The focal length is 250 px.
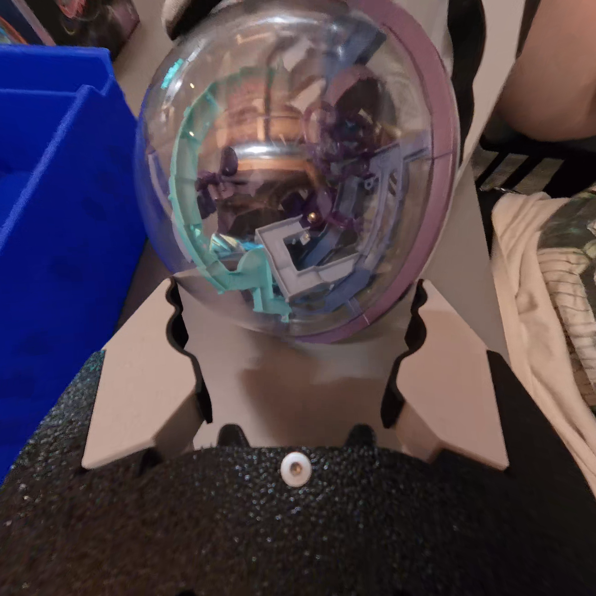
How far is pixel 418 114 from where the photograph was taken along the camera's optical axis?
8.9cm

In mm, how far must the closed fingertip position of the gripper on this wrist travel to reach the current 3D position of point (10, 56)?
249

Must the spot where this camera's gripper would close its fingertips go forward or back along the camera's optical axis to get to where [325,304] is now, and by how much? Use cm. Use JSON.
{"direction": "back", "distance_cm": 4.6}

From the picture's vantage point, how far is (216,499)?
46mm

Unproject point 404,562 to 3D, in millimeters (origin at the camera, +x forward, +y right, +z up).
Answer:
(39, 17, -41)

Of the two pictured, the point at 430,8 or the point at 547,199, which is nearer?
the point at 547,199

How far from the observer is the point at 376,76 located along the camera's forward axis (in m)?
0.09

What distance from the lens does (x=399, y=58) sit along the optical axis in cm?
9.0

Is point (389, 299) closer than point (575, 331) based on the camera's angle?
Yes

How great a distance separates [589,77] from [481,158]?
1239 millimetres

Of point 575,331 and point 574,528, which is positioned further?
point 575,331

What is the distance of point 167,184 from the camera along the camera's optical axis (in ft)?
0.32

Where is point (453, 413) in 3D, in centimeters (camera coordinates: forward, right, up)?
(6.4, 4.0, -3.0)

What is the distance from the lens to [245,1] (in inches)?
3.50

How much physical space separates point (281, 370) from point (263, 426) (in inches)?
1.61

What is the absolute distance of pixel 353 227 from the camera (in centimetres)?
9.7

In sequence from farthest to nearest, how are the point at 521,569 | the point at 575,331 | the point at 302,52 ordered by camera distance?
the point at 575,331 → the point at 302,52 → the point at 521,569

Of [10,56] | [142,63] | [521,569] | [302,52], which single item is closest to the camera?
[521,569]

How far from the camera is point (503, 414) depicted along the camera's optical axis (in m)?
0.06

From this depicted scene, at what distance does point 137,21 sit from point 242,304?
19.74 inches

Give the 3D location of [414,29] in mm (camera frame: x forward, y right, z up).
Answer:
(90, 42, 96)

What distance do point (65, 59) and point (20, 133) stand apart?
10.6cm

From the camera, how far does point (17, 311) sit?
5.02 inches

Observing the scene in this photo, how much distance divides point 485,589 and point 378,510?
1.6cm

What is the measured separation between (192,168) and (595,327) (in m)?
0.31

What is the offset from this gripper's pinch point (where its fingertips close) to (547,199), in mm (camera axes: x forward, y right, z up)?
(151, 302, 105)

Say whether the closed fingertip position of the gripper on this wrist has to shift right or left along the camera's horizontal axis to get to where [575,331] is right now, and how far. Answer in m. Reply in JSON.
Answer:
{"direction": "right", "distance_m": 0.230}
